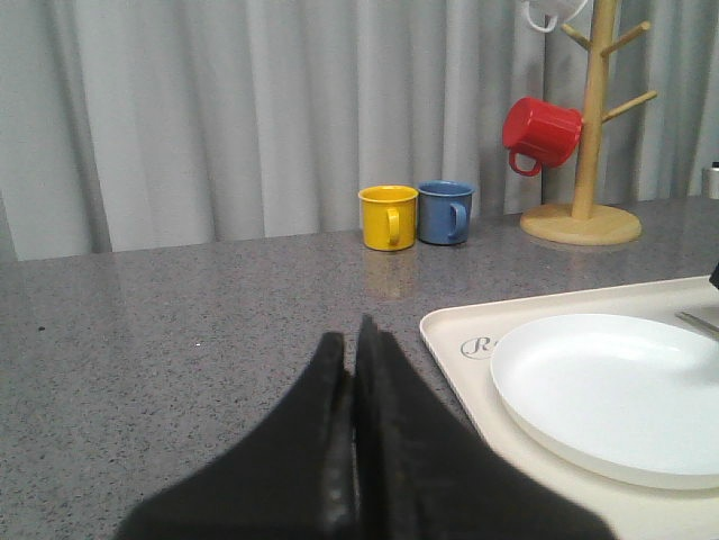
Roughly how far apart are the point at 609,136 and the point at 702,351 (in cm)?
47.1

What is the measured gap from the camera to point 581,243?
27.01 inches

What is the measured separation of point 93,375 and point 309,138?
0.403 meters

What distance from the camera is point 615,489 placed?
31.3 cm

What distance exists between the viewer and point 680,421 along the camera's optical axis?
36.1cm

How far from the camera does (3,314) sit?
1.867 ft

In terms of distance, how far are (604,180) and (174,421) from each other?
697 mm

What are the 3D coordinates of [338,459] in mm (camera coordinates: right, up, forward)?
(-3, -30, 77)

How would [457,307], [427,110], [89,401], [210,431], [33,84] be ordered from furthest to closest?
[427,110]
[33,84]
[457,307]
[89,401]
[210,431]

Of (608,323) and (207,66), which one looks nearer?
(608,323)

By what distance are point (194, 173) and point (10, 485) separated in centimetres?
44.9

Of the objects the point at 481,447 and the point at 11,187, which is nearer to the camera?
the point at 481,447

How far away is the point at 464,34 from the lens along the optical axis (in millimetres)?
715

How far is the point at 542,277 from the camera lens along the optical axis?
23.60 inches

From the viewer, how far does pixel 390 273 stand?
628 millimetres

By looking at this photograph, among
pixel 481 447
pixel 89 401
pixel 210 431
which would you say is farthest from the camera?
pixel 89 401

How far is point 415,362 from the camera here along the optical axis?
1.495ft

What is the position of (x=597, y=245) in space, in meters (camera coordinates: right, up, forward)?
(0.292, -0.001, 0.684)

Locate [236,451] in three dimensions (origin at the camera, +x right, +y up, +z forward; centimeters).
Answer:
(-1.6, -2.7, 7.1)

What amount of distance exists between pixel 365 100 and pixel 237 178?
0.658 ft

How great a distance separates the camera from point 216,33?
0.685 meters

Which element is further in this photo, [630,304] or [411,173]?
[411,173]

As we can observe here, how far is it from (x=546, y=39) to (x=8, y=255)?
2.535ft
